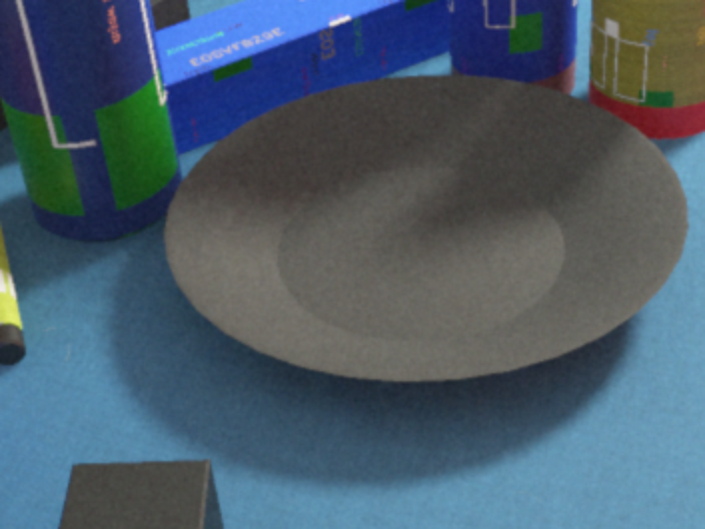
What's the depth of the jar located at (70, 34) in this frame? Use inches. Answer: Roughly 17.1 inches
Which is at less depth: the spot at pixel (184, 128) or the spot at pixel (334, 384)? Answer: The spot at pixel (334, 384)
What is the distance between the camera and the plate located at (426, 228)? Use inches. Answer: Roughly 19.1 inches
Work out how far the spot at pixel (56, 308) is from the jar located at (70, 34). Use inches. Answer: Roughly 4.2 inches
What's the straight distance from the spot at pixel (512, 320) over to the plate located at (426, 228)? Use inches. Answer: Roughly 2.4 inches
camera to the spot at pixel (512, 320) distance pls
Use inches. Answer: Roughly 17.3 inches
is the camera less than 12 inches away from the spot at pixel (688, 28)
Reply YES or NO. Answer: NO
distance camera the spot at pixel (56, 308)
Use inches. Answer: Roughly 18.5 inches
